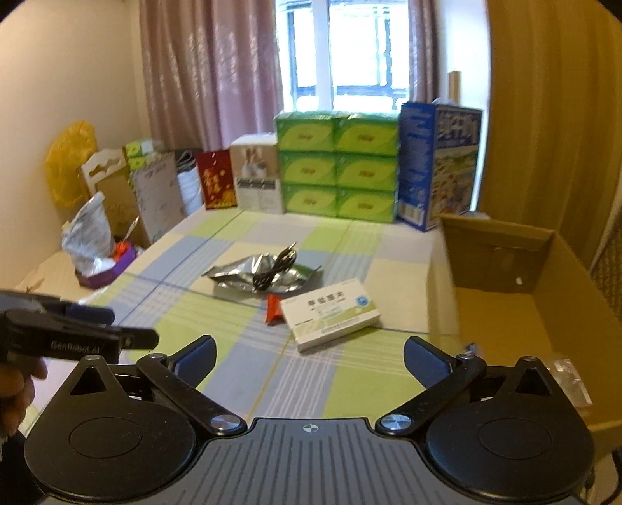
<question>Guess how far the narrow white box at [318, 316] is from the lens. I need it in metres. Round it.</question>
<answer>0.38 metres.</answer>
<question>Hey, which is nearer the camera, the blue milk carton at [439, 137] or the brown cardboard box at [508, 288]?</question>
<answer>Going with the brown cardboard box.</answer>
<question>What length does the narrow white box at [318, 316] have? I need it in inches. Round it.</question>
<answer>Roughly 5 inches.</answer>
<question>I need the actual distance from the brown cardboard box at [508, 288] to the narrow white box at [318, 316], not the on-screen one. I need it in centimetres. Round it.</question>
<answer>About 33 centimetres.</answer>
